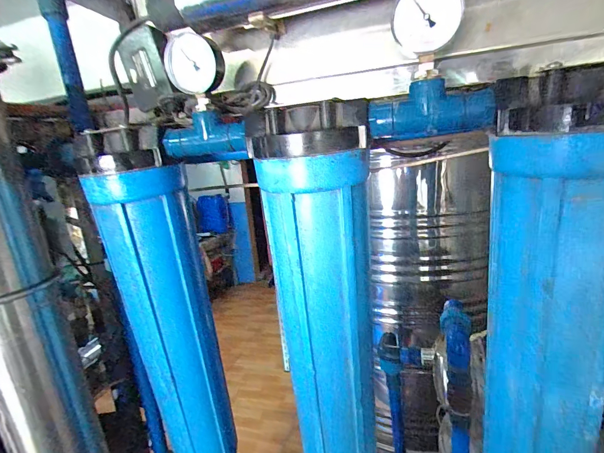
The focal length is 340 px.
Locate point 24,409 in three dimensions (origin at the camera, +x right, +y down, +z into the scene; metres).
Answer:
(-0.376, 0.248, 0.459)

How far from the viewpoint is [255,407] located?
2111 millimetres

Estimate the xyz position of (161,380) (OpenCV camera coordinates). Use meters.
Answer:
(-0.210, 0.230, 0.506)

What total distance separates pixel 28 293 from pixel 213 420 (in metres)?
0.320

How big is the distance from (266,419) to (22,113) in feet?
6.517

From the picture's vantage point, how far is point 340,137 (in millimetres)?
347

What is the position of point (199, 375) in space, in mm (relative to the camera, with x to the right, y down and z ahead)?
(-156, 227, 515)

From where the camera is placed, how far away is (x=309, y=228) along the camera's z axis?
13.92 inches

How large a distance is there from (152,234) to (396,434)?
0.954 metres

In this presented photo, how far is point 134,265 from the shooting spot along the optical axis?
0.449 m

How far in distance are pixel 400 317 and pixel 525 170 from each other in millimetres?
1063

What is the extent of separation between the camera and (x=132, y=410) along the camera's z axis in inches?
29.21

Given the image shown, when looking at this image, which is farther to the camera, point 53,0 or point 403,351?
point 403,351

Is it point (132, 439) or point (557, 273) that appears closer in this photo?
point (557, 273)

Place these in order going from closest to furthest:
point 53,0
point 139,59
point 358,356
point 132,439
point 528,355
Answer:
point 528,355 < point 358,356 < point 139,59 < point 53,0 < point 132,439

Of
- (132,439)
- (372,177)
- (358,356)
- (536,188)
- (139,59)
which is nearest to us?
(536,188)

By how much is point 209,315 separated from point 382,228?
84.1cm

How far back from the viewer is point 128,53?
17.68 inches

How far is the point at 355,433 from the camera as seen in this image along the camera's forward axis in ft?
1.436

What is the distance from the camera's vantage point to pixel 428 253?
48.47 inches

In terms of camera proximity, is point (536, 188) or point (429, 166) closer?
point (536, 188)

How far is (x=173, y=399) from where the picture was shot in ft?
1.695
